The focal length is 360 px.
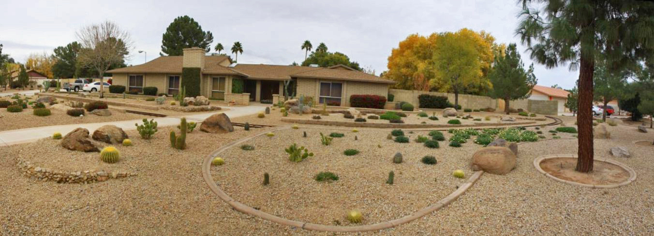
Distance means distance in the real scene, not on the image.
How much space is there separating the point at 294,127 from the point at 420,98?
1887 centimetres

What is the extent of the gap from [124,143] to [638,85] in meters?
20.5

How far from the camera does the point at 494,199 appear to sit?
714 cm

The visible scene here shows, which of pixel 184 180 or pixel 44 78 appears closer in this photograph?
pixel 184 180

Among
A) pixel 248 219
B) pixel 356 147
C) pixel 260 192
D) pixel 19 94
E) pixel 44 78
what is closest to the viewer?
pixel 248 219

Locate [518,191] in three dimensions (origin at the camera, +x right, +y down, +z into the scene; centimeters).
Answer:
(400, 153, 754)

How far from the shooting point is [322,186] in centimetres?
789

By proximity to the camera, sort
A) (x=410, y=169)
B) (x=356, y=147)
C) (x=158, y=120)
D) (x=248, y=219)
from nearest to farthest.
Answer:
1. (x=248, y=219)
2. (x=410, y=169)
3. (x=356, y=147)
4. (x=158, y=120)

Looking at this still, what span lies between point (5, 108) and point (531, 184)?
21033mm

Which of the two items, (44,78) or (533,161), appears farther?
(44,78)

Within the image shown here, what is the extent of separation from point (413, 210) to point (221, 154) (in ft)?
18.6

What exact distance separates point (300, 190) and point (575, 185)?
5.97 m

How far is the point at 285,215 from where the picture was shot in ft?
21.4

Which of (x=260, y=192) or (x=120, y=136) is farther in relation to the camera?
(x=120, y=136)

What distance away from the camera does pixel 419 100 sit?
31.3 meters

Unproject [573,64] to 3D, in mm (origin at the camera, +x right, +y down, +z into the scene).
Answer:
(6180, -1352, 9039)

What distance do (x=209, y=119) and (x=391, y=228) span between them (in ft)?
30.7

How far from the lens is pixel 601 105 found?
171 ft

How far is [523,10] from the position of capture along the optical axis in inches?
351

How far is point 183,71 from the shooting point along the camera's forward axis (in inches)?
1234

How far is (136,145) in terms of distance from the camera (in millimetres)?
9961

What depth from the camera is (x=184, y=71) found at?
3128cm

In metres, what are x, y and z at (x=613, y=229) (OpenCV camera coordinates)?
(4.79, 1.87, 6.02)
